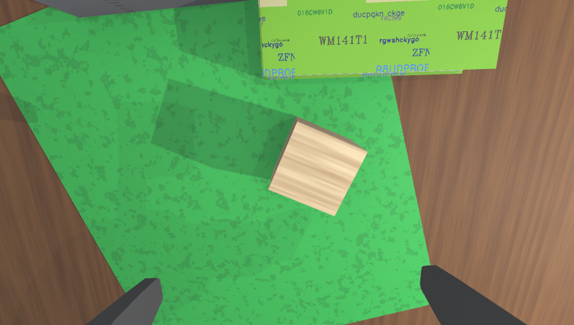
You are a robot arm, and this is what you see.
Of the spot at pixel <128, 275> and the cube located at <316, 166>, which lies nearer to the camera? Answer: the cube located at <316, 166>
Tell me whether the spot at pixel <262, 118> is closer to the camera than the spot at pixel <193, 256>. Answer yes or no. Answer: yes
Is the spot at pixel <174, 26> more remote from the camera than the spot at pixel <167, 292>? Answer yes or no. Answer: no
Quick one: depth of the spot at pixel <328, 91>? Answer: 169 mm
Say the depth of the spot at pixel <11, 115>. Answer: 180 mm
